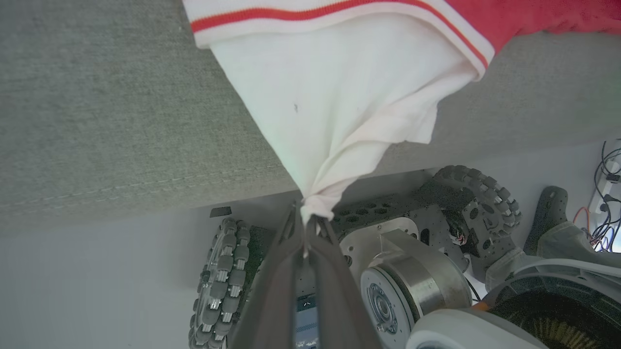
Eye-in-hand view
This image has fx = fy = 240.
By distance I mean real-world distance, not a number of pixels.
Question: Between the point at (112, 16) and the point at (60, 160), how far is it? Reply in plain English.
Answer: The distance from the point at (60, 160) to the point at (112, 16) is 7.8 cm.

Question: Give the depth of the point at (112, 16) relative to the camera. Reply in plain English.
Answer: Seen from the camera, the point at (112, 16) lies at a depth of 10.0 cm.

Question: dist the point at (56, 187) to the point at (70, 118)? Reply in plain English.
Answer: Going straight from the point at (56, 187) to the point at (70, 118) covers 4.3 cm.

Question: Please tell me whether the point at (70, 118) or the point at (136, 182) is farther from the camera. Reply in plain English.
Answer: From the camera's viewpoint, the farther of the point at (70, 118) and the point at (136, 182) is the point at (136, 182).

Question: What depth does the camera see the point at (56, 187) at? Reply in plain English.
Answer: The depth of the point at (56, 187) is 12.3 cm.

